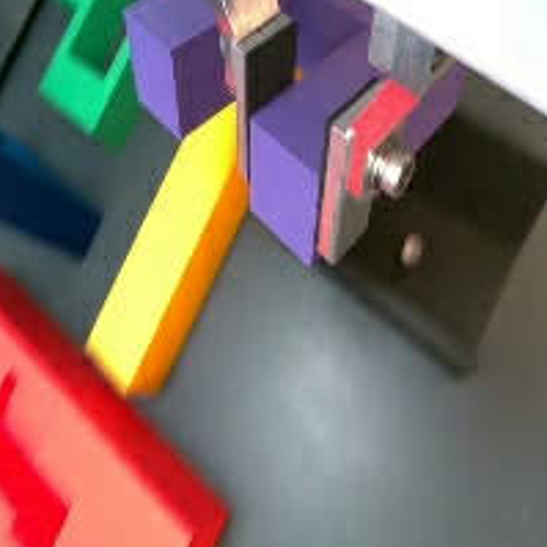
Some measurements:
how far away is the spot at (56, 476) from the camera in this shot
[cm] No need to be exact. It's 23 cm away.
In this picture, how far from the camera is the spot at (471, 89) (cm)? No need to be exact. Approximately 26 cm.
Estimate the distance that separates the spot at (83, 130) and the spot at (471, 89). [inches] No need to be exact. I get 11 in.
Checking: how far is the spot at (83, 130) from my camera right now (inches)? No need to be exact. About 13 in from the camera.
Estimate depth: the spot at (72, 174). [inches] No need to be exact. Maybe 13 in.
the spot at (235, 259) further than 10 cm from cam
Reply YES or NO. YES
